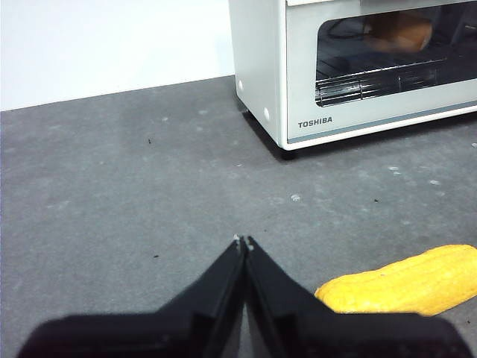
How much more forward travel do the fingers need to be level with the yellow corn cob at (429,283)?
approximately 6 centimeters
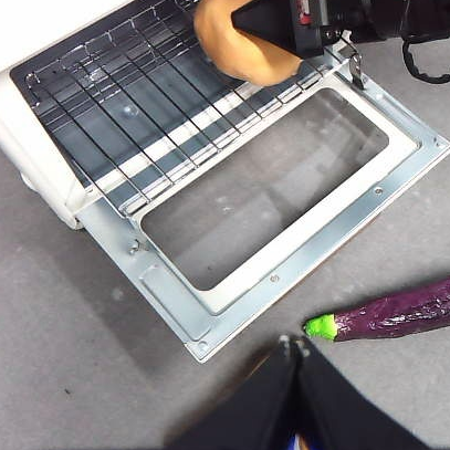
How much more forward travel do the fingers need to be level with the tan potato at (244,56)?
approximately 31 centimeters
